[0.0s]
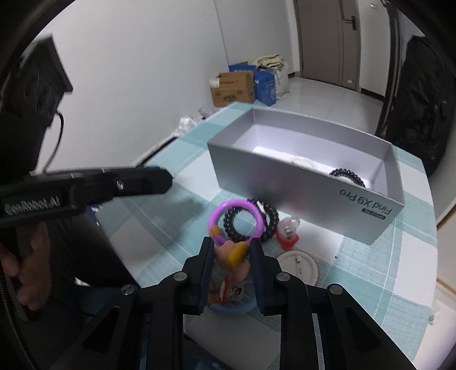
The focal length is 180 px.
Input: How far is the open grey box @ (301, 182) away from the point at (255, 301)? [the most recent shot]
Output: A string stretched from the open grey box @ (301, 182) to the point at (255, 301) would measure 97 millimetres.
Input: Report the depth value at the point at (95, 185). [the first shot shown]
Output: The estimated depth of the point at (95, 185) from the camera is 68 millimetres.
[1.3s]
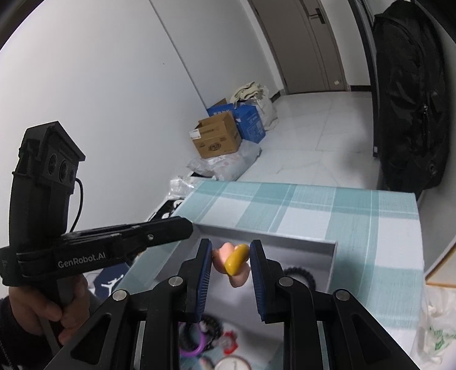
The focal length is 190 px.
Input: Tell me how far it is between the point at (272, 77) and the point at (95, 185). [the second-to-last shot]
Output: The point at (272, 77) and the point at (95, 185) sit about 1435 millimetres from each other.
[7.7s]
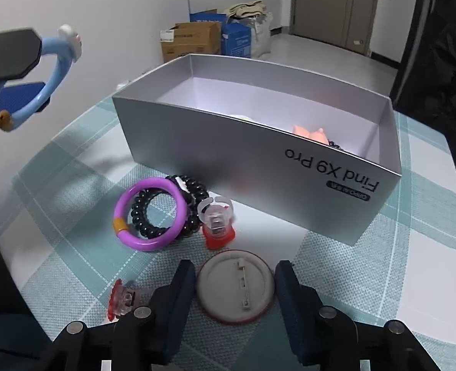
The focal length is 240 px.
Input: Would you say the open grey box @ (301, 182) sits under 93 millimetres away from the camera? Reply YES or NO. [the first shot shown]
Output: NO
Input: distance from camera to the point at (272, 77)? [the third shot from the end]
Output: The camera depth at the point at (272, 77) is 1104 millimetres.
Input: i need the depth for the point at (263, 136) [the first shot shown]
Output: In camera coordinates, the point at (263, 136) has a depth of 231 millimetres.
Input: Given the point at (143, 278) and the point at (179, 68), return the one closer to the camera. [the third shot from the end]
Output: Depth-wise, of the point at (143, 278) and the point at (179, 68), the nearer is the point at (143, 278).
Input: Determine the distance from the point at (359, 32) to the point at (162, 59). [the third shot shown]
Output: Taking depth into account, the point at (359, 32) and the point at (162, 59) are 1859 millimetres apart.
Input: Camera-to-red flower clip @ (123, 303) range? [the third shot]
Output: The image puts the red flower clip @ (123, 303) at a depth of 94 millimetres.
